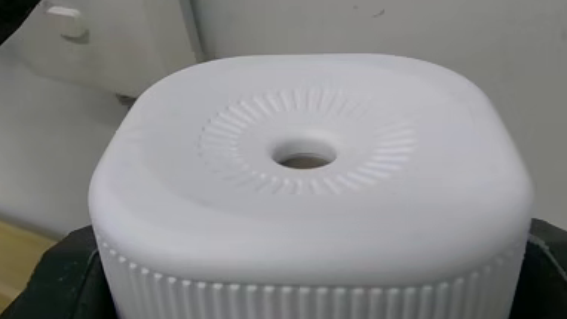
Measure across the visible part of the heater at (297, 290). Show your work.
Physical size ≈ 4.9 cm
Edges: (110, 290), (515, 290)
Size in the image = 515 - 110 = 405 px
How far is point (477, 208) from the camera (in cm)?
6.4
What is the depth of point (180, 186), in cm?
7.0
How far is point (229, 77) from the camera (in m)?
0.098
